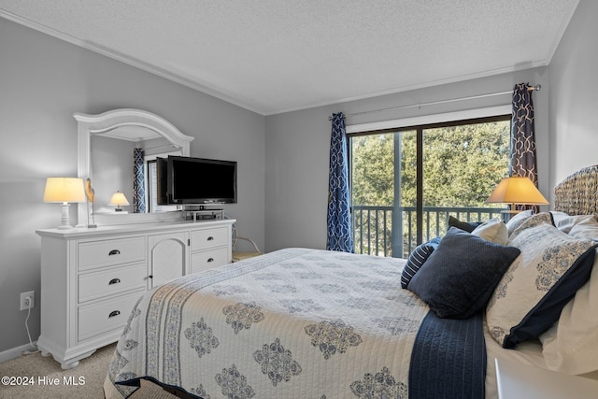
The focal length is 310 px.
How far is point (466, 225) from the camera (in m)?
1.979
